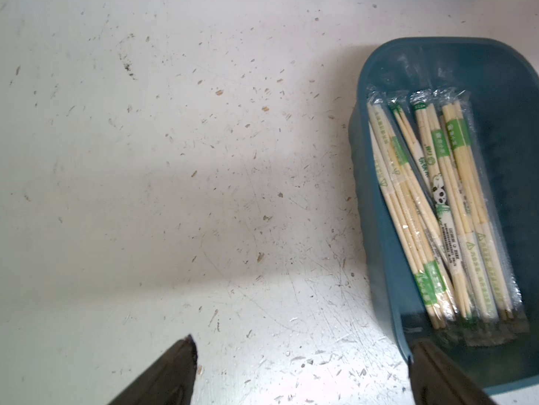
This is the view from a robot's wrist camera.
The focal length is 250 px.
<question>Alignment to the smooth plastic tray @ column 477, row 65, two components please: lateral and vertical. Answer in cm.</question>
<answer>15.7 right / 9.7 up</answer>
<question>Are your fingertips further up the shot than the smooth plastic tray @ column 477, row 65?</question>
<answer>no</answer>
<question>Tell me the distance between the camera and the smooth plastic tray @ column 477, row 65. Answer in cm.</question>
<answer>22.5</answer>
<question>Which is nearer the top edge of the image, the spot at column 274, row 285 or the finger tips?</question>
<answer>the spot at column 274, row 285</answer>
